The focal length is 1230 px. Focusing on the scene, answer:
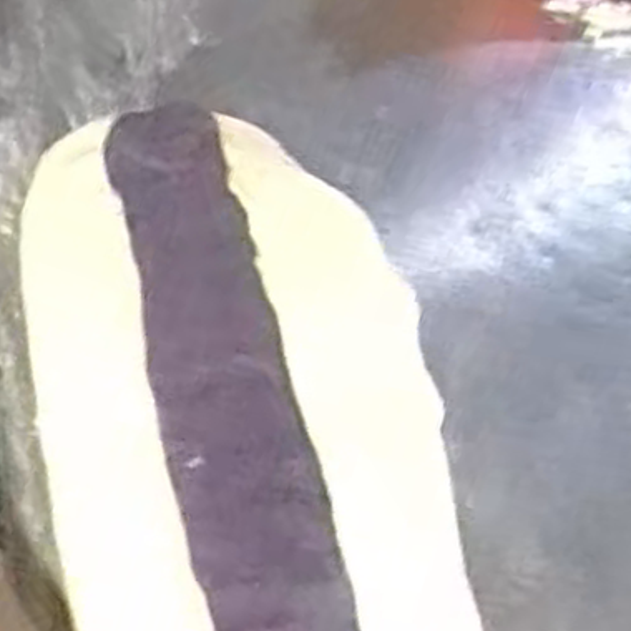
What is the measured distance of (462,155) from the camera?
2.305 ft

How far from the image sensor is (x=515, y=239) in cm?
66.8

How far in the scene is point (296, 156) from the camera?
2.293ft

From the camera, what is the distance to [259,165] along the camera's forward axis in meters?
0.66

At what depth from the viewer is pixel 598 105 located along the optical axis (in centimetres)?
70.5

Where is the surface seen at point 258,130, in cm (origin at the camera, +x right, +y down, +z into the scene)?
(-3.1, -9.8, 67.6)

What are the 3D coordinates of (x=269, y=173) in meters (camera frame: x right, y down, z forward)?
(-0.025, -0.074, 0.661)

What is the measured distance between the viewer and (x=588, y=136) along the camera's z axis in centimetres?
69.6

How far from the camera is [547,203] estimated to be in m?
0.68

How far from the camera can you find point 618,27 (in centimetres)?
73.7

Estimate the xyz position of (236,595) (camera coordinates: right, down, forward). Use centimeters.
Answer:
(-3.5, 12.4, 53.2)

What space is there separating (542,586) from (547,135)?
0.26 metres

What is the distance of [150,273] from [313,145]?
0.14 metres

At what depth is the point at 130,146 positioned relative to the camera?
2.181ft
